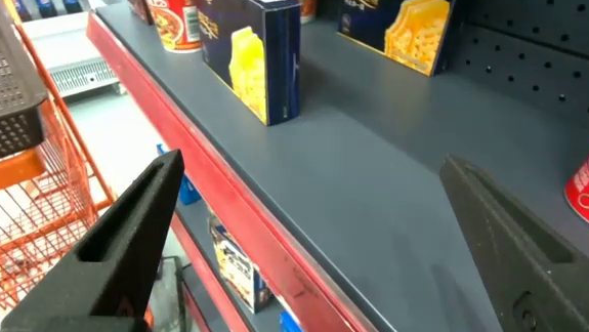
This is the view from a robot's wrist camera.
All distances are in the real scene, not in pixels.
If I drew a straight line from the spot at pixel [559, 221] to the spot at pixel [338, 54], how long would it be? 0.297 metres
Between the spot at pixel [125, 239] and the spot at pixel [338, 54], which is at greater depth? the spot at pixel [338, 54]
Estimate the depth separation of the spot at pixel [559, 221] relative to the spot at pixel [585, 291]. 0.171 metres
